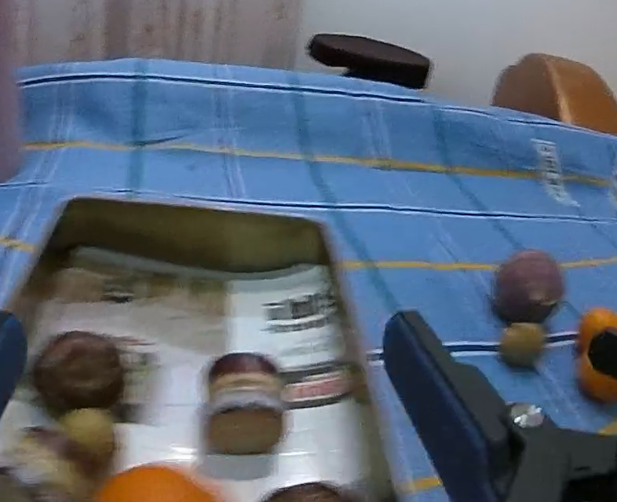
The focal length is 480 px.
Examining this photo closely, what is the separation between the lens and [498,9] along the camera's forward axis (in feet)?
7.22

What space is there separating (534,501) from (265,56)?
2.41m

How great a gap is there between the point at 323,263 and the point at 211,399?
118 millimetres

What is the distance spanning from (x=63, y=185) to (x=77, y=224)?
0.10 meters

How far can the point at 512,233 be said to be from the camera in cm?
40.7

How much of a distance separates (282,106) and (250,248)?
223 millimetres

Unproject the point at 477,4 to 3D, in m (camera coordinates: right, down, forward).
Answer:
(0.973, -1.250, 2.221)

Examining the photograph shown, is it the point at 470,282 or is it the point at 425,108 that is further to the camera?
the point at 425,108

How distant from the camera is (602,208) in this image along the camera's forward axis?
512 millimetres

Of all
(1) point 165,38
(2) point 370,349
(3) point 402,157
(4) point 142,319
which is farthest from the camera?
(1) point 165,38

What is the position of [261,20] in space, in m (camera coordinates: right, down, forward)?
(-0.186, -1.060, 2.040)

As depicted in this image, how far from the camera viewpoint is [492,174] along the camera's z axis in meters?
0.50

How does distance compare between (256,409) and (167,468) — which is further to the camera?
(256,409)

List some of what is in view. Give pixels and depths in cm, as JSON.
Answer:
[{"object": "small green fruit", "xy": [523, 345], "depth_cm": 26.1}, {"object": "dark stool", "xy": [370, 56], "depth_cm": 199.6}, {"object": "metal tray", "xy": [193, 233], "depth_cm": 26.8}, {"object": "purple fruit", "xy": [528, 296], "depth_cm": 27.9}]

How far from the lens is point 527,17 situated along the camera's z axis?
7.143 feet

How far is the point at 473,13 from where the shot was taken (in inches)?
88.73

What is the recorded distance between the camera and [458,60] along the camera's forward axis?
239.9cm

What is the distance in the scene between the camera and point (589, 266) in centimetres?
38.5
